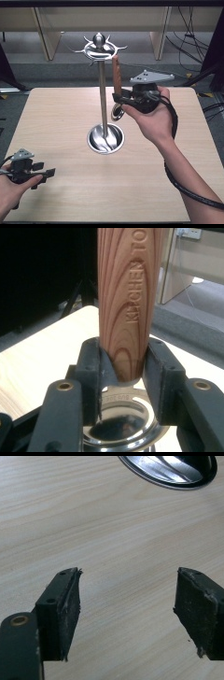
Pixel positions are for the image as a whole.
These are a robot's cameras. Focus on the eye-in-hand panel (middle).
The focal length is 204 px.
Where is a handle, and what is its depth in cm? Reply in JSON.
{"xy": [129, 298], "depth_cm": 8.1}
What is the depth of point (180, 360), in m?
0.479
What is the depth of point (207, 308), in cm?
179.4
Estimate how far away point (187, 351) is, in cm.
142.7
